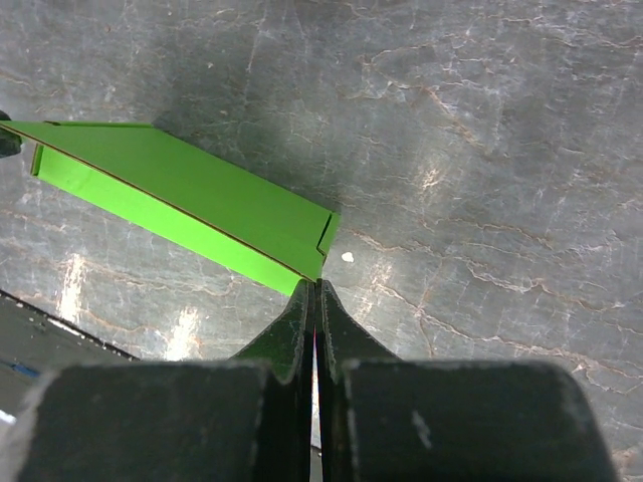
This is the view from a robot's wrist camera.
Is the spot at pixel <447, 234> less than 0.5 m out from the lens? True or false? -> True
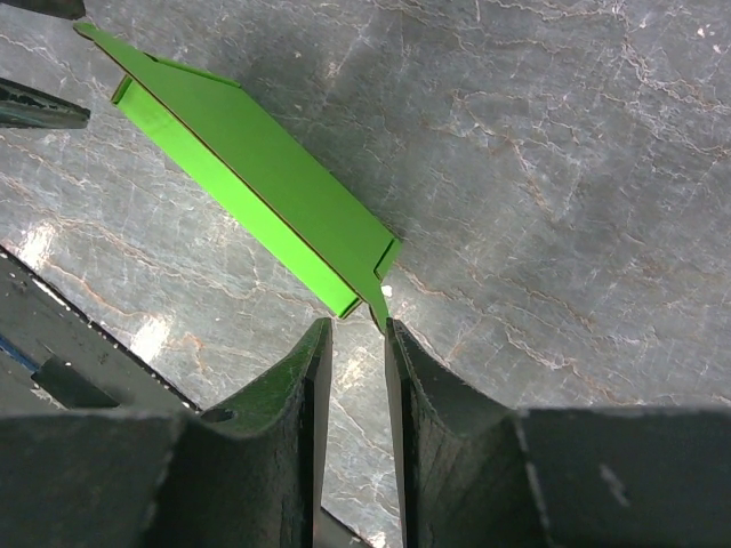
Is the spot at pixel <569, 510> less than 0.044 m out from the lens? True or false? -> True
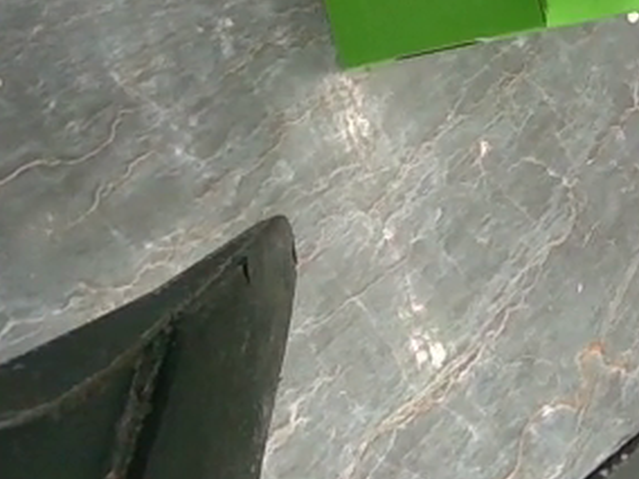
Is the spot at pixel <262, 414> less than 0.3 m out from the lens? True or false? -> True
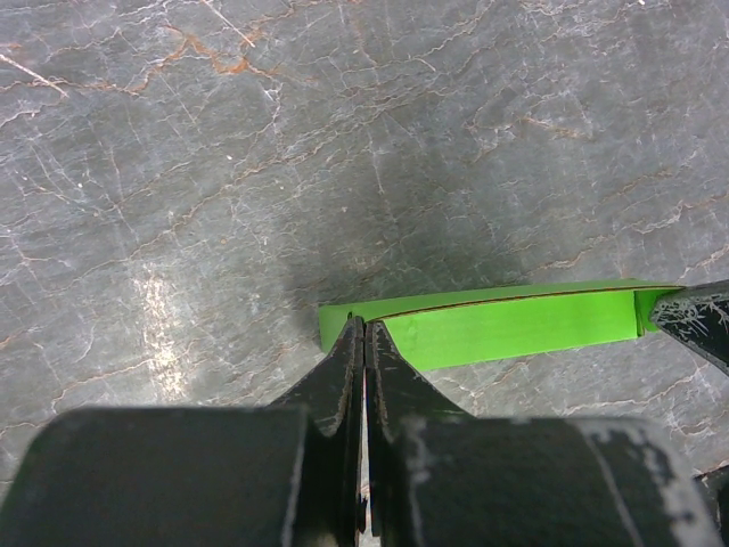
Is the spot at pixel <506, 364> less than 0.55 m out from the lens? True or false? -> True
